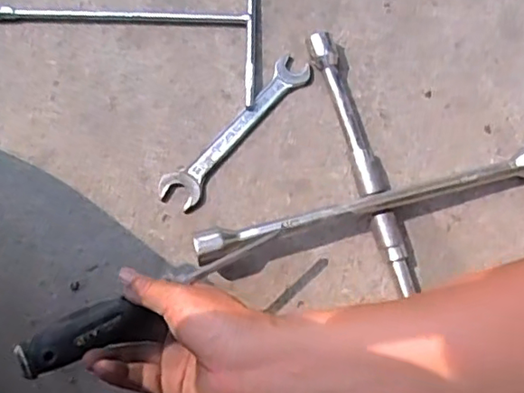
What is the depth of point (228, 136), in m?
0.559
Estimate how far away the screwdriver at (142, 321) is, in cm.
41.8
